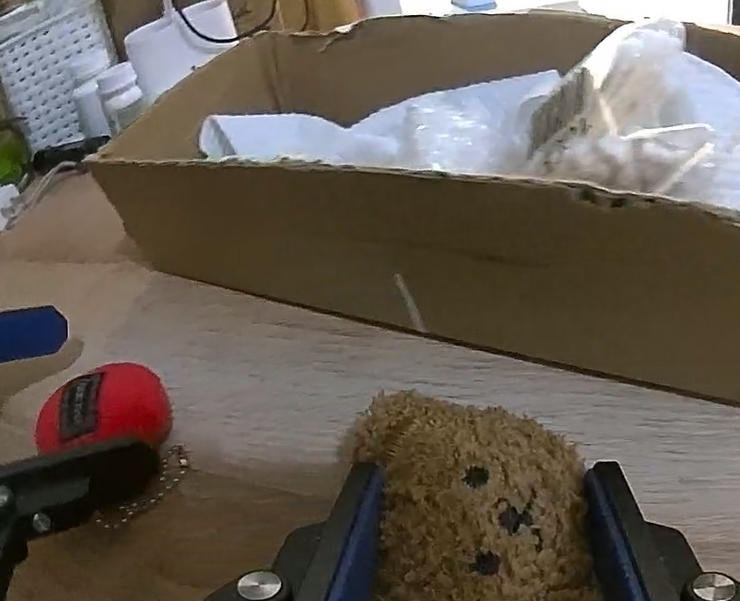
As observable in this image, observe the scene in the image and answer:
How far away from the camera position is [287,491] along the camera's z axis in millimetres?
159

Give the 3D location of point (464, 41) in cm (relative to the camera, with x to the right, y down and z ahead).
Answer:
(3.7, -11.3, 23.4)

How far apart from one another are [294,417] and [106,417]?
0.060 metres

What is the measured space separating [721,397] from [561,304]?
0.054 meters

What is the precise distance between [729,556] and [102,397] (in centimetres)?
18.2

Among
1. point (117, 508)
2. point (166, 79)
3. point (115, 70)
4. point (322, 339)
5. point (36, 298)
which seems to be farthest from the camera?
point (166, 79)

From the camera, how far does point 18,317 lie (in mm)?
194

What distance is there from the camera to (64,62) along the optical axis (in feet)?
1.321

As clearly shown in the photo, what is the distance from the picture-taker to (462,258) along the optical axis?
0.486 feet

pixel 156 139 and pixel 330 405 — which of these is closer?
pixel 330 405

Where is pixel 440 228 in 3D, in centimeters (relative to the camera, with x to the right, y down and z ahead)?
(1.7, -1.8, 14.2)

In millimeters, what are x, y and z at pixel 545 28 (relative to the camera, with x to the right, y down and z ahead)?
(68, -113, 213)

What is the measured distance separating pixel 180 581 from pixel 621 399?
13.6cm

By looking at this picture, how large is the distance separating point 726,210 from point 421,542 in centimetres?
8.9

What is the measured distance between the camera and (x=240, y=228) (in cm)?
19.2

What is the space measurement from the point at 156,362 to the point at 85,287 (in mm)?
91

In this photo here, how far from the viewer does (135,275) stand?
0.270m

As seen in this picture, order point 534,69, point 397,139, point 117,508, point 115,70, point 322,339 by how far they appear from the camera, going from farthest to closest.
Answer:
point 115,70, point 397,139, point 534,69, point 322,339, point 117,508

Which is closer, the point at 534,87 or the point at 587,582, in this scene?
the point at 587,582

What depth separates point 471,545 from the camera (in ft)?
0.333

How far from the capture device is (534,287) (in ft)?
0.470

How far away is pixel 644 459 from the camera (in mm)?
135

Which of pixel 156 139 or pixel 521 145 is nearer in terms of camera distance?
pixel 521 145
